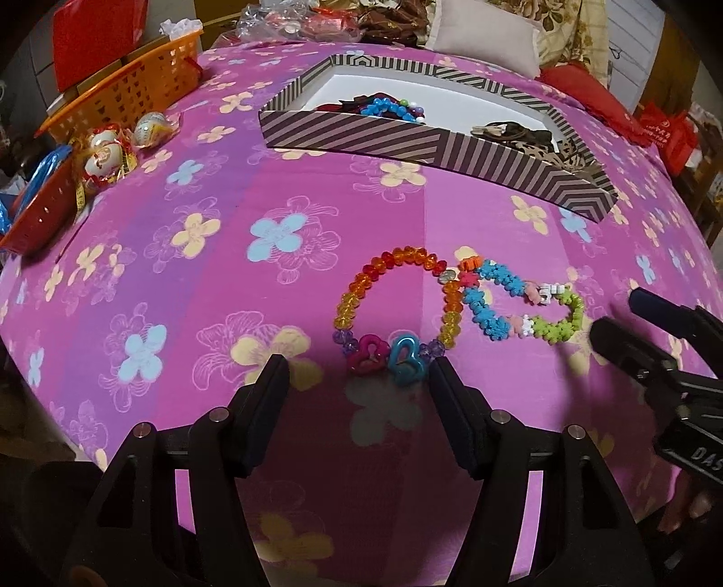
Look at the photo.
[INFO] camera range to the striped cardboard box at x=434, y=149 (inches): 7.3
[INFO] nearer the camera, the pink flowered bedspread at x=181, y=280 or the surface at x=205, y=393: surface at x=205, y=393
[INFO] estimated depth of the surface at x=270, y=137 (inches): 8.0
[INFO] camera depth of the surface at x=447, y=220 (inches): 6.9
[INFO] depth to the surface at x=536, y=378 (inches): 4.9
